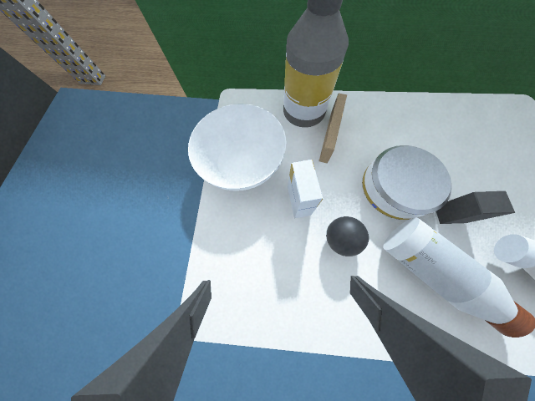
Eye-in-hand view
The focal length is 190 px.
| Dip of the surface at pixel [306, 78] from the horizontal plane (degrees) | 90 |
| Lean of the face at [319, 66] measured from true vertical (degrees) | 1 |
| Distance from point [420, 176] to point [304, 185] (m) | 0.137 |
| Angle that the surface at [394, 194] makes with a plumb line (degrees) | 89 |
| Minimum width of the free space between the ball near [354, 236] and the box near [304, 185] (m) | 0.022 |
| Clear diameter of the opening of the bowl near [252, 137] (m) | 0.111 |
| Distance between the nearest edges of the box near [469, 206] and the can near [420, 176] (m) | 0.006 |
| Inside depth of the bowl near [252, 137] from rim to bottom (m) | 0.041 |
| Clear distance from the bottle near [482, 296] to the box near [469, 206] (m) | 0.030 |
